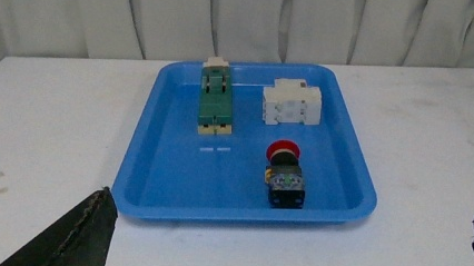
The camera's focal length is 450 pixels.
the button at column 284, row 174 forward distance from tips along the gripper's pointing direction: 28.3 cm
the blue tray at column 194, row 174 distance (gripper tips): 41.6 cm
